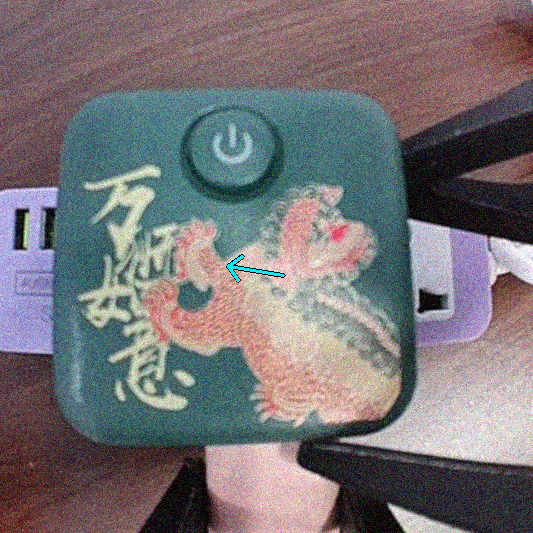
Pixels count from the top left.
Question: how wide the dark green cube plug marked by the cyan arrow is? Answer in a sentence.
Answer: To grasp the dark green cube plug marked by the cyan arrow, the gripper must open about 5.3 cm.

